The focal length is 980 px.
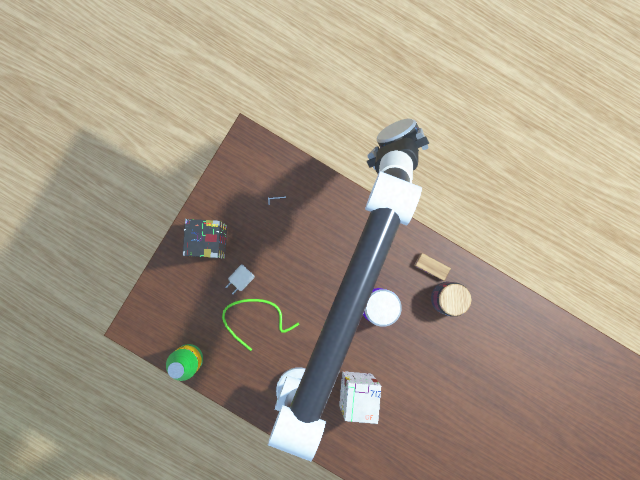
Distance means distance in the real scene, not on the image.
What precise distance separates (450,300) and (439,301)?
22 millimetres

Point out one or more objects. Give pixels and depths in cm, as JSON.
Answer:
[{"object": "bottle", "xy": [184, 362], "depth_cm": 184.5}, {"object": "can", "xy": [383, 307], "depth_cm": 193.9}]

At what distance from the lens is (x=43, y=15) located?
9.153 ft

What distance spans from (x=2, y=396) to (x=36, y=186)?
600 mm

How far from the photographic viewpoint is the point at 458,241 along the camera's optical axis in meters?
2.811

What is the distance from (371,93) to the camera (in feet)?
9.233

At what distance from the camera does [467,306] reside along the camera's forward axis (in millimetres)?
1949

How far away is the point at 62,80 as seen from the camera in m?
2.787

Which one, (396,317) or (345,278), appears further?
(396,317)

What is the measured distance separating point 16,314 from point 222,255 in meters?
1.064

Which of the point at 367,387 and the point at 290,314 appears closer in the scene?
the point at 367,387

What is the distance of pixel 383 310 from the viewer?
193.9 cm

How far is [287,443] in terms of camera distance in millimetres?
1590

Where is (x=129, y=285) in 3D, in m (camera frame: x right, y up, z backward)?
(-0.541, -0.129, -2.778)

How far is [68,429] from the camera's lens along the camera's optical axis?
276.2 centimetres

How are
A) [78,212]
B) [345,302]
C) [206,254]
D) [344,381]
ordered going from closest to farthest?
[345,302], [206,254], [344,381], [78,212]

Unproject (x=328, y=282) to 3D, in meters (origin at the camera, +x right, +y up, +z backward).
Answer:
(0.018, -0.089, -2.047)

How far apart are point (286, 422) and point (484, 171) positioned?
1.426 metres
